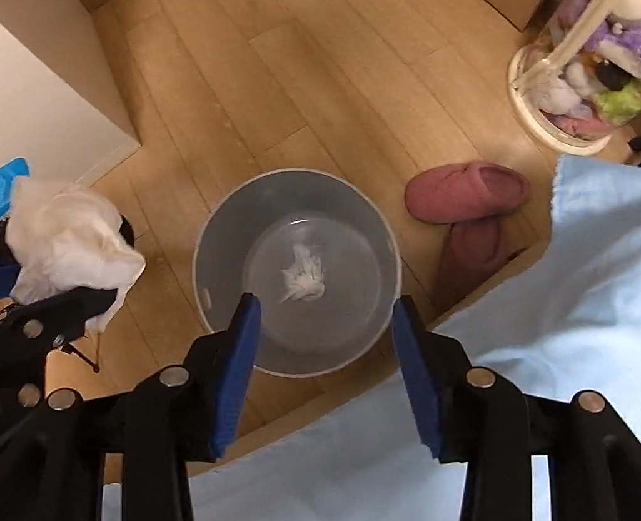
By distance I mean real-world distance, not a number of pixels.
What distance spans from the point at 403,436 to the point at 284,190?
0.336 meters

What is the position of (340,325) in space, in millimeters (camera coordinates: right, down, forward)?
(33, 111, 646)

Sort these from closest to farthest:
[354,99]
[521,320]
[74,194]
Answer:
1. [74,194]
2. [521,320]
3. [354,99]

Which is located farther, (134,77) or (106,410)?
(134,77)

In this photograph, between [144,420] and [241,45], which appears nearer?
[144,420]

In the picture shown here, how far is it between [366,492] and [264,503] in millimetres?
73

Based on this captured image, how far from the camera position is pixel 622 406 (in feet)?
0.545

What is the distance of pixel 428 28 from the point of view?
726 mm

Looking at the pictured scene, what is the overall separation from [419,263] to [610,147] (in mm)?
544

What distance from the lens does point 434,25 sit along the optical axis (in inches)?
28.59

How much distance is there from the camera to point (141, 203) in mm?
725

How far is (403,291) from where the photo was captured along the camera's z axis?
2.216ft

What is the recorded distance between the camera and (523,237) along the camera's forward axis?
667mm

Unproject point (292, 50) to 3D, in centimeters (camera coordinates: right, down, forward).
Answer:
(-6.1, -45.0, 73.9)

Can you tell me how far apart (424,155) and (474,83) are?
0.212m

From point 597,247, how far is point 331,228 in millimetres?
467

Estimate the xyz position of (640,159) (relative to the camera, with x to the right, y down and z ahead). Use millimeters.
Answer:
(736, -200, 631)

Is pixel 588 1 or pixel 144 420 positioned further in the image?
pixel 588 1

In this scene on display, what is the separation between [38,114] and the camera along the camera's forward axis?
0.471 metres

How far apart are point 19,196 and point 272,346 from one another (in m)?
0.520

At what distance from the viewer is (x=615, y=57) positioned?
1.301ft

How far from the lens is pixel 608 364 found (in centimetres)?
17.5

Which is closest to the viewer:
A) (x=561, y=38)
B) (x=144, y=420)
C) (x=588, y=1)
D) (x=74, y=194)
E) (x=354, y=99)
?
(x=144, y=420)
